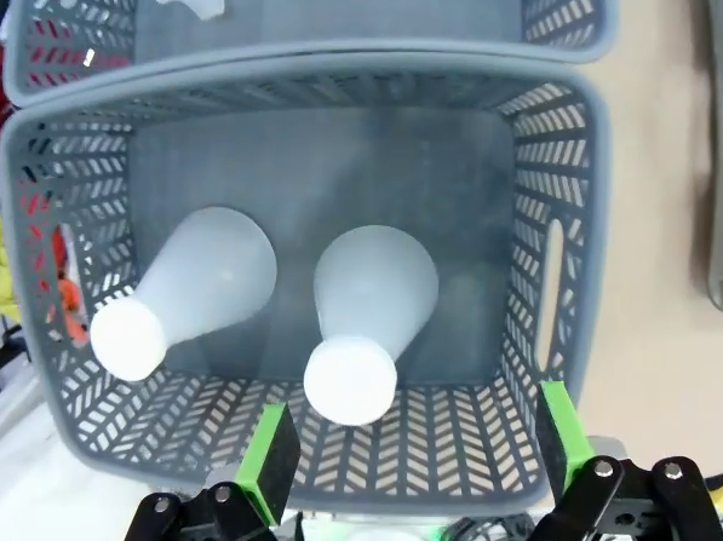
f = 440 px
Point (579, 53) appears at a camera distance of 5.6 in.
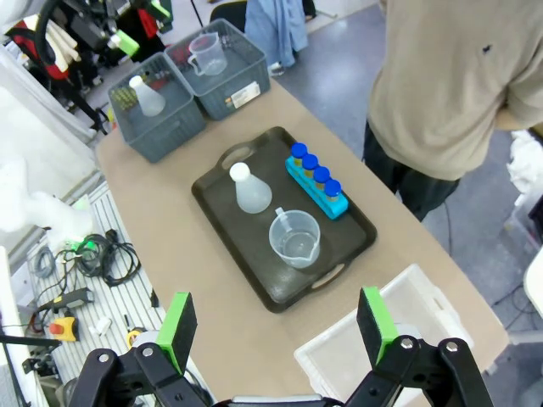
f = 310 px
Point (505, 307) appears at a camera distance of 49.4 in.
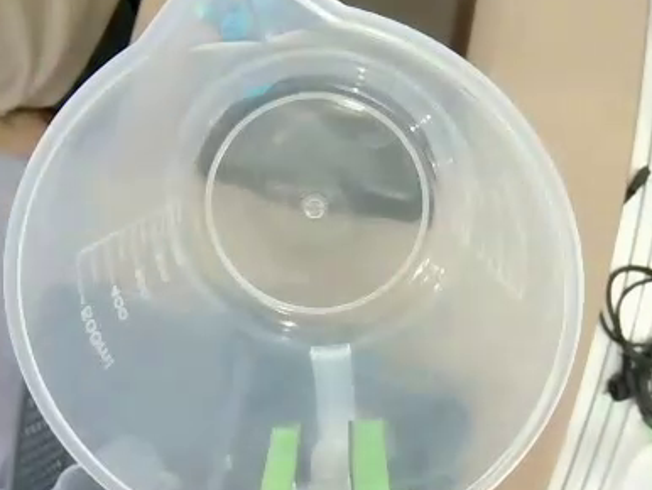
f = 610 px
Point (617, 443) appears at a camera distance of 30.9 in.
